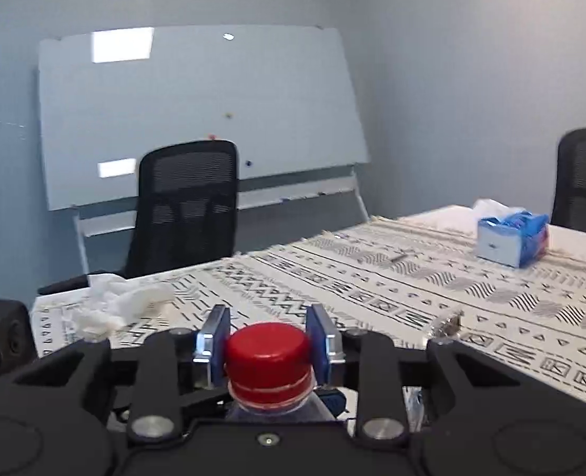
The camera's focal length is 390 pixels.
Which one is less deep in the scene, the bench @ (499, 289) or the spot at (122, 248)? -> the bench @ (499, 289)
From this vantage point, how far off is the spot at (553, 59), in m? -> roughly 1.346 metres
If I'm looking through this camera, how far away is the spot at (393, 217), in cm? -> roughly 251.0 centimetres
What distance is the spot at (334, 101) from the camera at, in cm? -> roughly 228.8 centimetres
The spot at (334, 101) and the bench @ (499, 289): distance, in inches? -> roughly 76.5 inches
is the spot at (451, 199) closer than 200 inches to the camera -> yes
